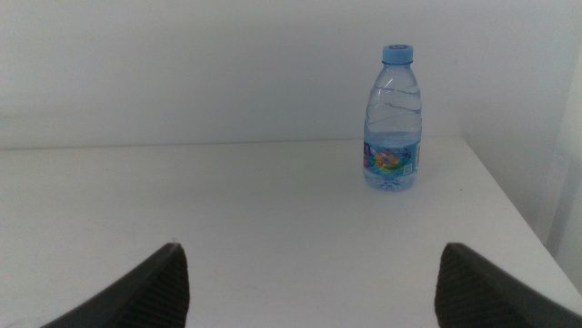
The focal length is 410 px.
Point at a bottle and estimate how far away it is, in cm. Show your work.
Position in the image: (393, 126)
Edge pixels: (390, 189), (397, 45)
Size in pixels = √((397 − 390)² + (189 − 45)²) = 144 px
Real size ≈ 16.6 cm
Depth = focal length × real size / size in pixels = 410 × 16.6 / 144 = 47.3 cm
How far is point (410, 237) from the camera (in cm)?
41.9
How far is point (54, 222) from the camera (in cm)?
47.6
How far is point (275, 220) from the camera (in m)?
0.461
